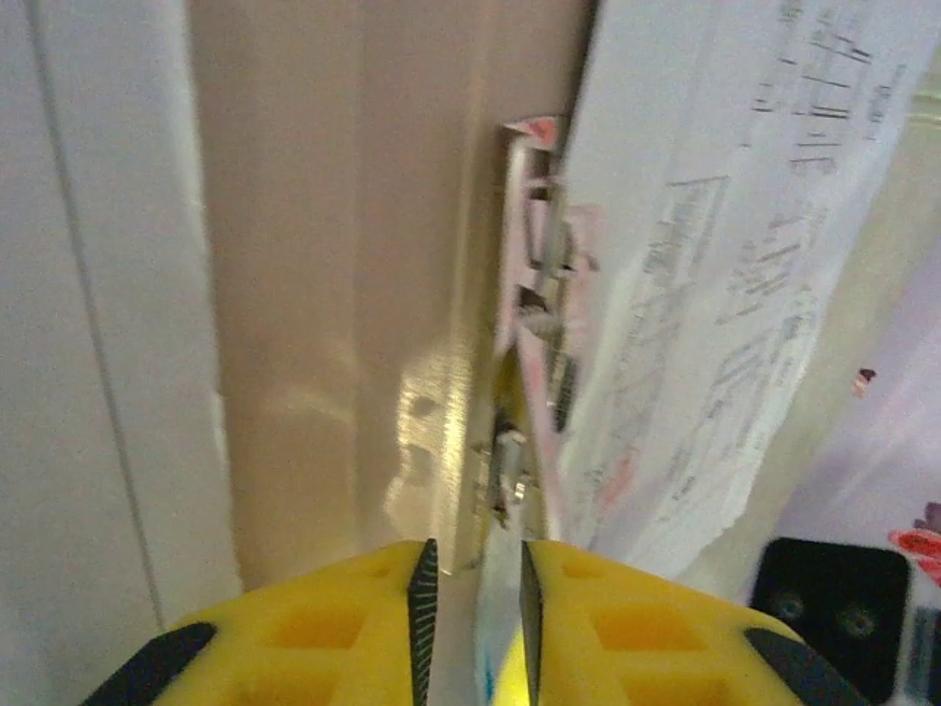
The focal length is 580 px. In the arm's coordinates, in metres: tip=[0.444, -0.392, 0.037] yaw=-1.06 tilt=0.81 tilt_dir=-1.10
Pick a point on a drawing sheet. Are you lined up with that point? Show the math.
Drawing sheet: pixel (737, 128)
Going straight down, the gripper lands at: (414, 485)
Error right in the picture ≈ 0.101 m
Error up in the picture ≈ 0.049 m
Picture right, in the arm's axes = (cos(yaw), sin(yaw)) = (cos(-1.06), sin(-1.06)) = (0.489, -0.872)
Picture up, in the arm's axes = (-sin(yaw), cos(yaw)) = (0.872, 0.489)
Move = error right × picture right + error up × picture up = 0.101 × (0.489, -0.872) + 0.049 × (0.872, 0.489) = (0.092, -0.064) m
Goal = tip + move = (0.444, -0.392) + (0.092, -0.064) = (0.536, -0.456) m
Length of the move = √(0.092² + (-0.064)²) = 0.112 m
Lined up (within 0.02 m)? 0.112 ≥ 0.02, so no
